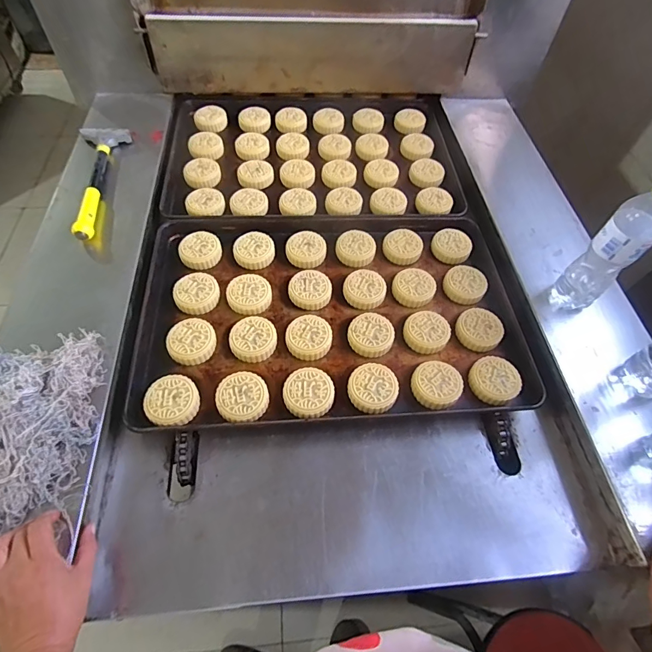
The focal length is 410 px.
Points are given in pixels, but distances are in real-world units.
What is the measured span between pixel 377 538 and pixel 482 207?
64.0 centimetres

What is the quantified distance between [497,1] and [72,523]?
119.9 centimetres

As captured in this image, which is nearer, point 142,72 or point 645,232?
point 645,232

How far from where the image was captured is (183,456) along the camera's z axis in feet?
1.810

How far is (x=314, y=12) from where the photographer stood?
856 millimetres

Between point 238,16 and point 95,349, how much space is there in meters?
0.741

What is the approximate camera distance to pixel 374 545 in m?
0.518

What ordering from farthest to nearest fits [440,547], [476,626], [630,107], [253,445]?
[630,107] → [476,626] → [253,445] → [440,547]

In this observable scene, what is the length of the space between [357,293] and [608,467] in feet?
1.401

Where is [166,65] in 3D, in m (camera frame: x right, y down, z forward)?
(-0.344, -0.561, 0.880)

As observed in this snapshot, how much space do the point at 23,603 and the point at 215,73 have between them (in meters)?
0.972

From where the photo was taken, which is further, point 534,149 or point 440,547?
point 534,149

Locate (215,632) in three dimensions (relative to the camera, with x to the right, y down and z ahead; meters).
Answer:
(-0.301, 0.834, 1.115)

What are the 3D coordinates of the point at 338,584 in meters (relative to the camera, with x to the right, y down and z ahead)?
(0.015, 0.313, 0.496)

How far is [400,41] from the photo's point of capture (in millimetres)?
887

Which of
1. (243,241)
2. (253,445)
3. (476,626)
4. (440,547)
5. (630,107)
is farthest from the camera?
(630,107)

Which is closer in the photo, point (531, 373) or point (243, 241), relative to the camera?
point (531, 373)

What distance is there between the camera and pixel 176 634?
1.109 metres

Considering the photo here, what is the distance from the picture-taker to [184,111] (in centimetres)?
94.1

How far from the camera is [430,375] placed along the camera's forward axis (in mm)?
607

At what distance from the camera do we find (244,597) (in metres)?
0.481

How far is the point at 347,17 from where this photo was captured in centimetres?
85.4

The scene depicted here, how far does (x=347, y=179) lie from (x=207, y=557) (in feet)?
2.347
